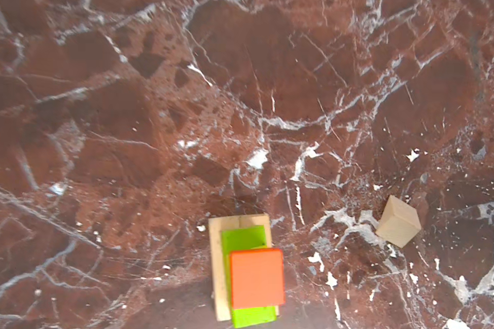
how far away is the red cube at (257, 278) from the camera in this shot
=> 20.2 centimeters or so.
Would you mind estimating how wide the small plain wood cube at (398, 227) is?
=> I'd estimate 3.6 centimeters.
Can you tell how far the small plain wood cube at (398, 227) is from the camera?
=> Around 32.0 centimeters.
